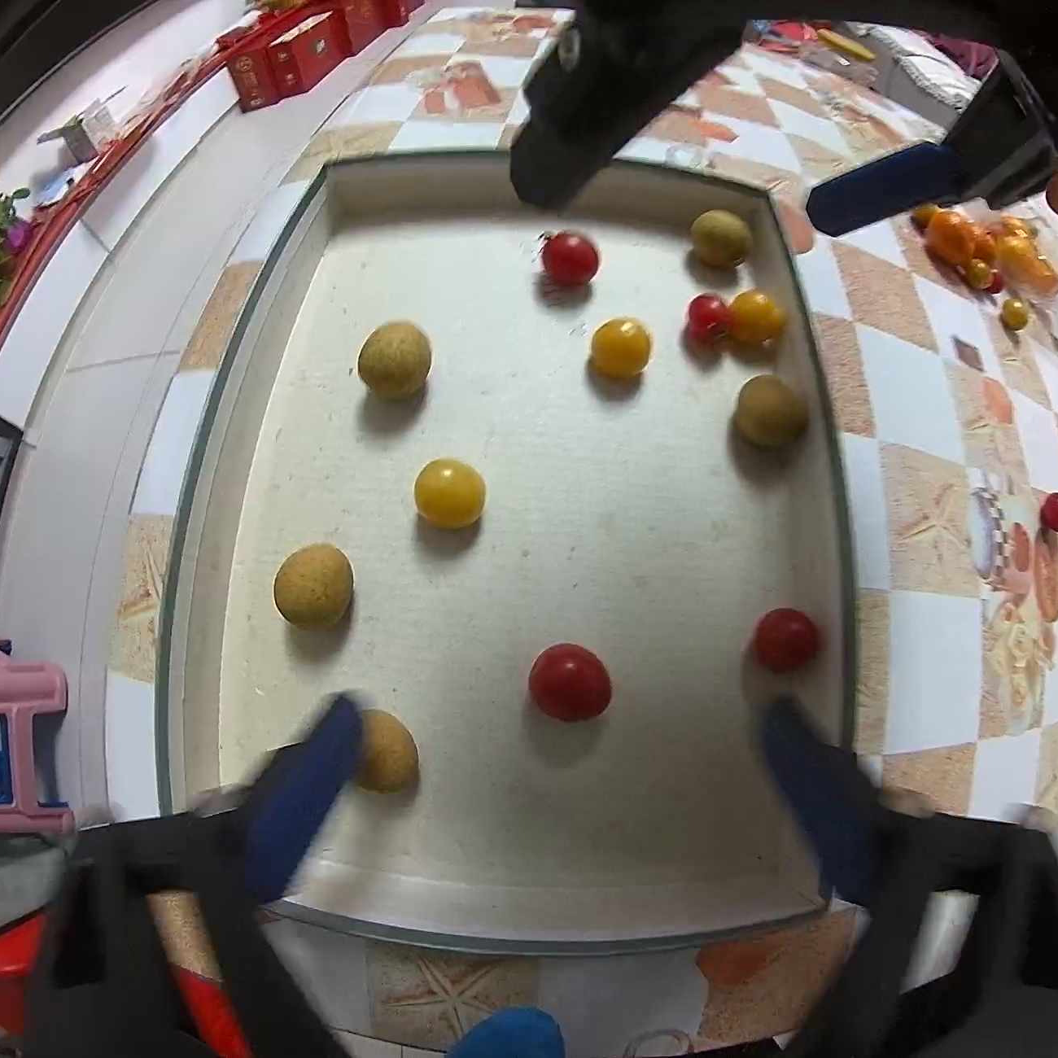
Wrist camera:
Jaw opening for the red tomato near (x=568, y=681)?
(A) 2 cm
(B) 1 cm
A
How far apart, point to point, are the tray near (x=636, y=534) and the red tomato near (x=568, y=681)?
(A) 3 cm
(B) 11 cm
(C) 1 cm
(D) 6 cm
D
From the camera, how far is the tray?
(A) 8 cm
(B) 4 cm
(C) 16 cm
C
